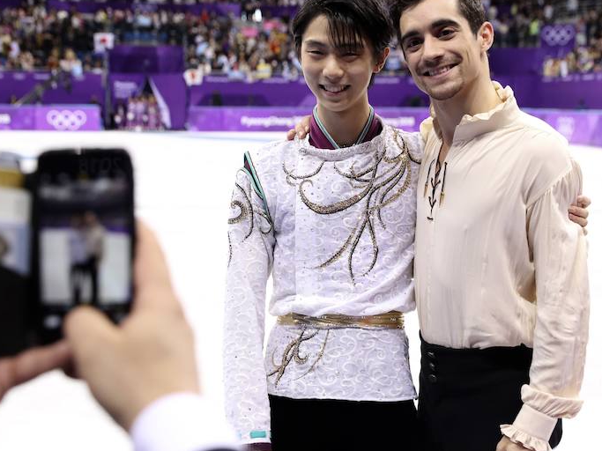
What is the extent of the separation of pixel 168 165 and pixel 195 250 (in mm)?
5926

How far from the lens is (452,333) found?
1690 mm

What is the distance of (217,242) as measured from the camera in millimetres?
5990

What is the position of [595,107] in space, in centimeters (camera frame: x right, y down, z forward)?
(758, -303, 1943)

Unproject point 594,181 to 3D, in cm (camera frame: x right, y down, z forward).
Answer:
(379, -56, 975)

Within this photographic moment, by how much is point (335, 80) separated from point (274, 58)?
22.6 metres

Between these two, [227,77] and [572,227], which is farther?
[227,77]

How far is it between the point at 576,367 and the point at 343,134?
717mm

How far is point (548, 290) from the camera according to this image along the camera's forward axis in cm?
157

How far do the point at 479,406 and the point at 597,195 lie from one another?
7658mm

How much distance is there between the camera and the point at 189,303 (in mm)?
4344

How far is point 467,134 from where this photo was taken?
1710 mm

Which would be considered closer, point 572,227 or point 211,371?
point 572,227

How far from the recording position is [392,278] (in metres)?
1.67

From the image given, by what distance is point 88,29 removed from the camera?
911 inches

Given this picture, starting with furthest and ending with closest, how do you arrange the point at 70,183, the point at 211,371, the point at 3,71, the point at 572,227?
the point at 3,71 → the point at 211,371 → the point at 572,227 → the point at 70,183

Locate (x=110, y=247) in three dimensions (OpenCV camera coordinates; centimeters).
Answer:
(-13, 2, 53)

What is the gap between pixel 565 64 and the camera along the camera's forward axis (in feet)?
68.5

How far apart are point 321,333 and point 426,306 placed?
247 mm

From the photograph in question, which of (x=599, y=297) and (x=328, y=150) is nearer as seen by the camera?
(x=328, y=150)

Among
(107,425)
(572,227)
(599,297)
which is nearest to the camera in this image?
(572,227)

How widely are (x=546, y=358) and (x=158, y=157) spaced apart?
37.9ft

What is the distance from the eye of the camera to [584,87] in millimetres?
19800
